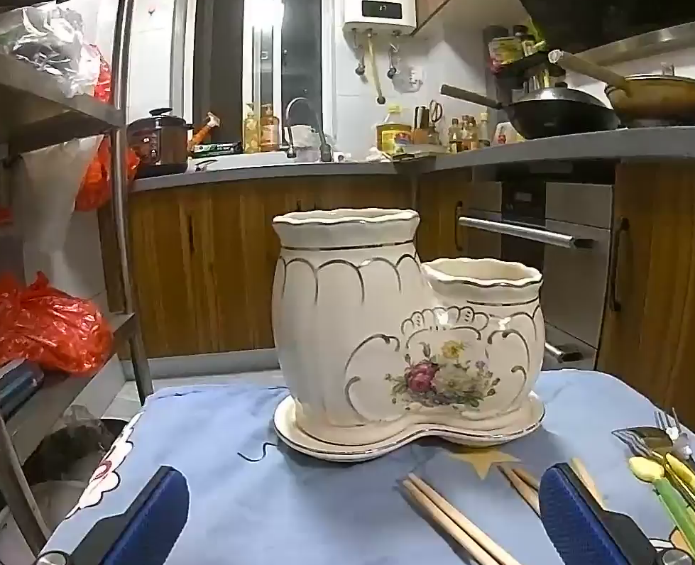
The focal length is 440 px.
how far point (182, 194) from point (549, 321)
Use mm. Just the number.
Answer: 1272
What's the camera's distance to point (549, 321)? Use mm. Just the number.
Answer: 810
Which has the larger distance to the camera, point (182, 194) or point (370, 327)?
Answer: point (182, 194)
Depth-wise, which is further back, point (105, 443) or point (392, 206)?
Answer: point (392, 206)
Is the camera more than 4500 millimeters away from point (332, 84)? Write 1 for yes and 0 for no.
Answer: 0
